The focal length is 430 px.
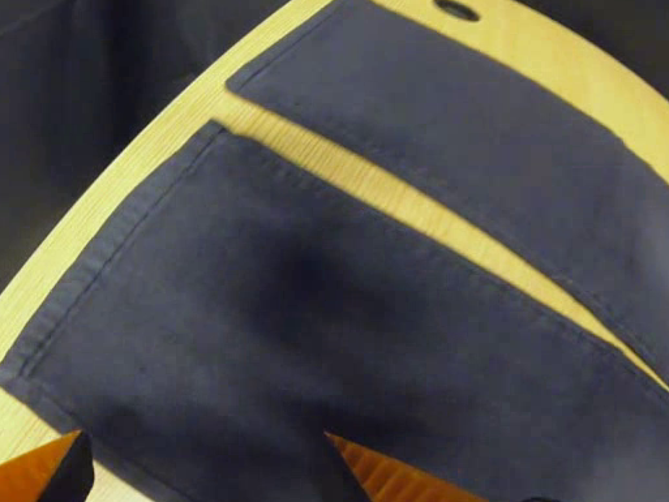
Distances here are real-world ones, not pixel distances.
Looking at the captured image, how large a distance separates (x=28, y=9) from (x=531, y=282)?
2.244ft

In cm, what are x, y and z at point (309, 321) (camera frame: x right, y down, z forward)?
(-1.2, 4.0, 20.9)

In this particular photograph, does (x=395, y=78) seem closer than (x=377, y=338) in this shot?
No

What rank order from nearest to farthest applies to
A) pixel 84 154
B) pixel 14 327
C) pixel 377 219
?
pixel 14 327, pixel 377 219, pixel 84 154

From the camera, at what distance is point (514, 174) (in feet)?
0.944

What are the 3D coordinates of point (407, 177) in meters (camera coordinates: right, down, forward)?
(0.049, -0.052, 0.262)

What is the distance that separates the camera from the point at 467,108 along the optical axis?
308mm

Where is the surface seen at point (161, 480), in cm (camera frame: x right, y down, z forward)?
(-7.3, 12.5, 15.7)

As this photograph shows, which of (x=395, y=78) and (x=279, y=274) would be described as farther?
(x=395, y=78)

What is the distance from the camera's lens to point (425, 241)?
0.245 metres

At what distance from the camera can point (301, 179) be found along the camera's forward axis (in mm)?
245

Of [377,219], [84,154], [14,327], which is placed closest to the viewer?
[14,327]

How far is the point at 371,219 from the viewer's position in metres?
0.243

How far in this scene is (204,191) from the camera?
228 mm

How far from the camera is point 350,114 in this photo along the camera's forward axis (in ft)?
0.907

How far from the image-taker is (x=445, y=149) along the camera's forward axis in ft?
0.924

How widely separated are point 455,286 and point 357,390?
8.8 cm

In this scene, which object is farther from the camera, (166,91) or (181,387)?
(166,91)

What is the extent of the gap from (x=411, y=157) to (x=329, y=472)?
217mm

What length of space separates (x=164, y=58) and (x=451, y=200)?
2.457 ft

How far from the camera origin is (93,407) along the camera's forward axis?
0.164 meters

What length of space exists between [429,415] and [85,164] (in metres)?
0.806

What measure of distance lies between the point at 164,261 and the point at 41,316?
7.7 cm
